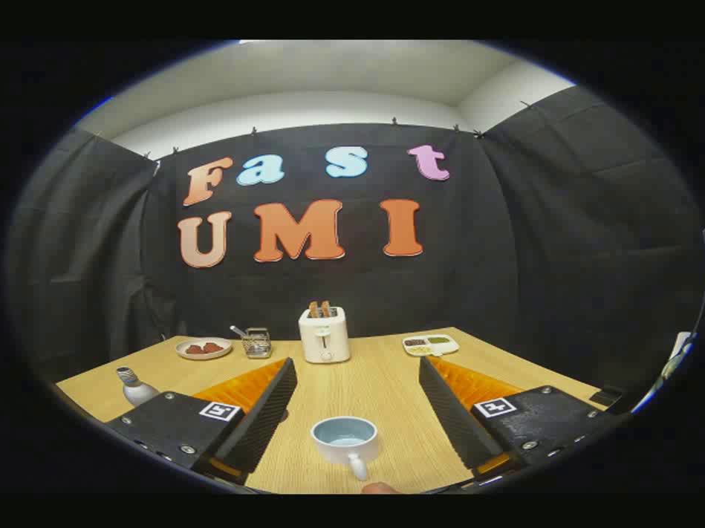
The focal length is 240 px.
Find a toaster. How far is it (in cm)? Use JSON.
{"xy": [324, 335], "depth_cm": 58.4}
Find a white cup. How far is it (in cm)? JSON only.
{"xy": [347, 433], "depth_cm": 27.0}
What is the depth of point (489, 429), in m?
0.056
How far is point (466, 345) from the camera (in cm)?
64.1
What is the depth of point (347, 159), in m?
0.869
